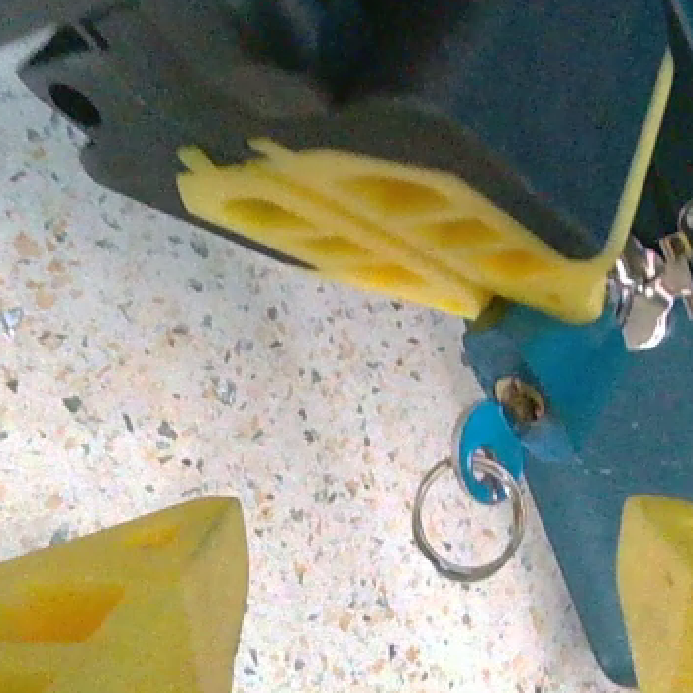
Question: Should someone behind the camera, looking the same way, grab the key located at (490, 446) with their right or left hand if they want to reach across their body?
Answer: Left

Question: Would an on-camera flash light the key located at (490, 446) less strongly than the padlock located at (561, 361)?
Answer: Yes

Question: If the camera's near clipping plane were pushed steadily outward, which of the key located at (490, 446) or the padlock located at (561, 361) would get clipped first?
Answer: The padlock

